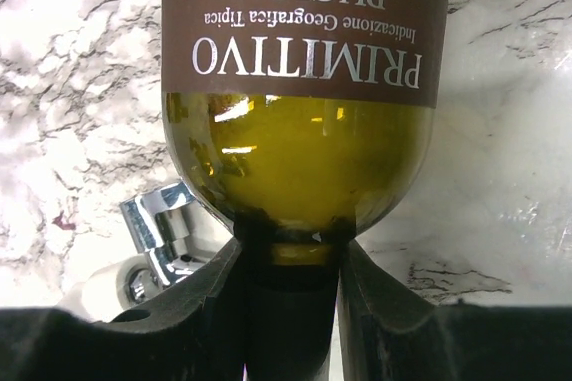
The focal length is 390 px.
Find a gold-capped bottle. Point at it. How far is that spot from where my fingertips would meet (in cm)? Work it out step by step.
Where the fingertips would meet: at (297, 240), depth ≈ 14.9 cm
Gold-capped bottle: at (302, 53), depth ≈ 7.5 cm
Forward = object depth − fingertip depth = 7.5 − 14.9 = -7.4 cm
Right of the fingertips ≈ 0.4 cm
Down from the fingertips ≈ -4.5 cm
Distance = √(forward² + right² + down²) = √((-7.4)² + 0.4² + (-4.5)²) = 8.7 cm
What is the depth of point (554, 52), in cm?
13.0
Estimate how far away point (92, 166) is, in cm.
25.3
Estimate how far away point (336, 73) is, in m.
0.077
